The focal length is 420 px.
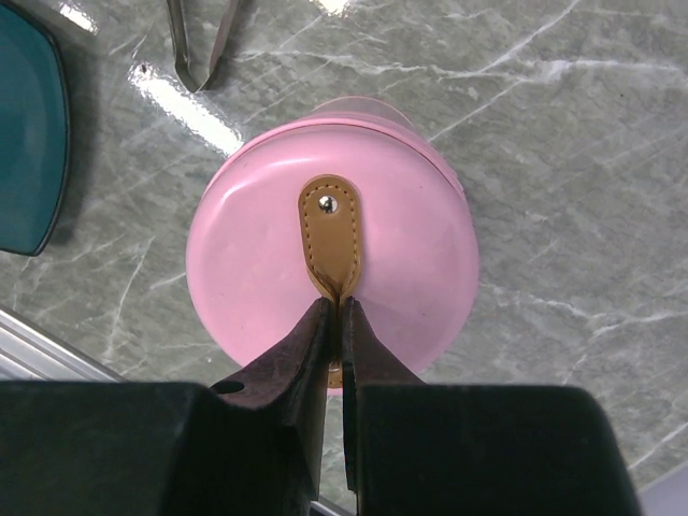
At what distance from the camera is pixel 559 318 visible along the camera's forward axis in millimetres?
355

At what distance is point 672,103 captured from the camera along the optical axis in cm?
28.6

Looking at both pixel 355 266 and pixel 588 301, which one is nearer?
pixel 355 266

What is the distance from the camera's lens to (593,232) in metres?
0.32

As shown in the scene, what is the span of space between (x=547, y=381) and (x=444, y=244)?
0.30 metres

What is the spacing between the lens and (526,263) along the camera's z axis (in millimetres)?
337

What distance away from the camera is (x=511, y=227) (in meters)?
0.33

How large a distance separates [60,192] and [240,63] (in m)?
0.17

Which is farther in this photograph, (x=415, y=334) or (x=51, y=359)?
(x=51, y=359)

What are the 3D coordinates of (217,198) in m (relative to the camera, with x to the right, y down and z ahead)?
(-0.043, -0.018, 0.136)

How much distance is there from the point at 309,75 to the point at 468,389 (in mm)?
293

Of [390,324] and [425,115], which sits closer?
[390,324]

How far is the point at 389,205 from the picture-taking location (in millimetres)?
135

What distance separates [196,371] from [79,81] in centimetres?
25.7

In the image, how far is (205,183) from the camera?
1.063 ft

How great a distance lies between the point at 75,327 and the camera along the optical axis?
0.38m

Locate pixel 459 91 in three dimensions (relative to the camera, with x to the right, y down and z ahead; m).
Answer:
(0.074, -0.113, 0.290)

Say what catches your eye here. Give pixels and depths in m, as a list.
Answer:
- pink lunch box (258, 269): 0.145 m
